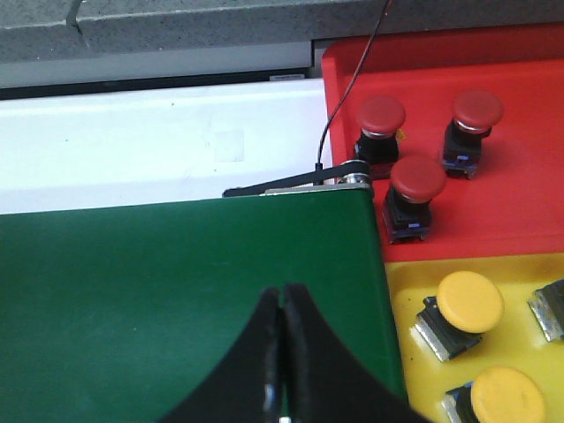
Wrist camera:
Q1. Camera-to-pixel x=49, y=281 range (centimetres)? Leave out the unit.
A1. 29.4

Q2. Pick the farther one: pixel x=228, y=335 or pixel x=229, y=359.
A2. pixel x=228, y=335

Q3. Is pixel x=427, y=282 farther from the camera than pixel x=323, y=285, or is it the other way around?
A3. pixel x=427, y=282

